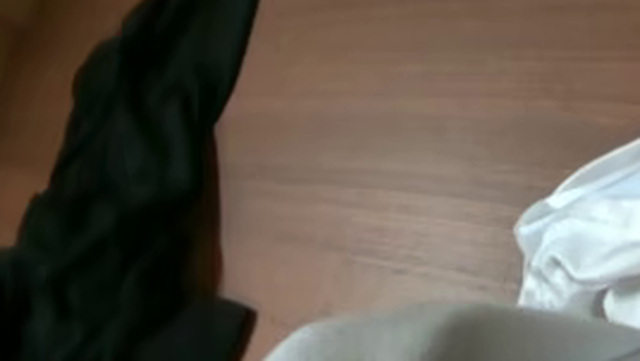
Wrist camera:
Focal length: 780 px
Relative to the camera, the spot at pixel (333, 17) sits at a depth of 58.8 cm.
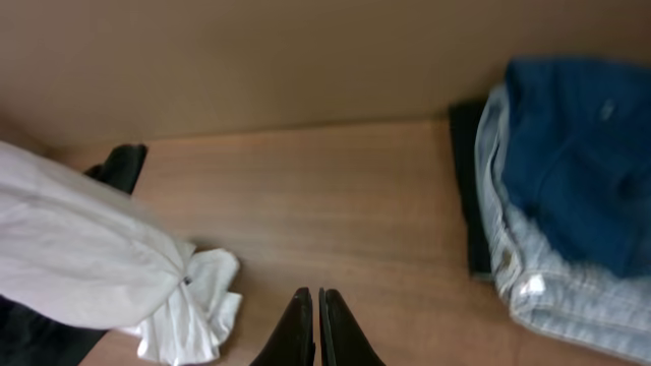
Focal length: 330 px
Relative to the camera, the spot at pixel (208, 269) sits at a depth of 46.9 cm.
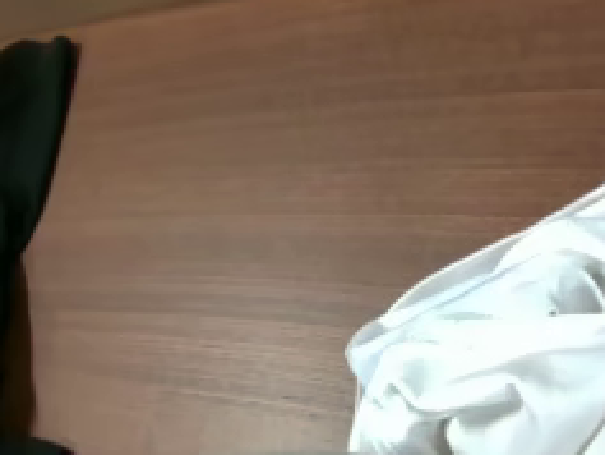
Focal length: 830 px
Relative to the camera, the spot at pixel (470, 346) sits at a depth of 32.6 cm.
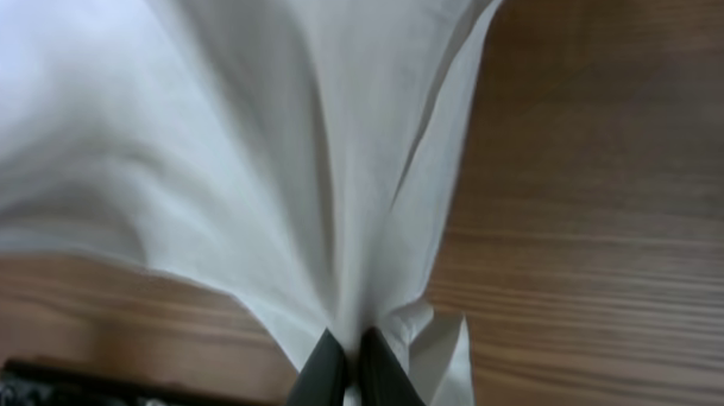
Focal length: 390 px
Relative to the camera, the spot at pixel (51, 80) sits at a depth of 32.3 cm.
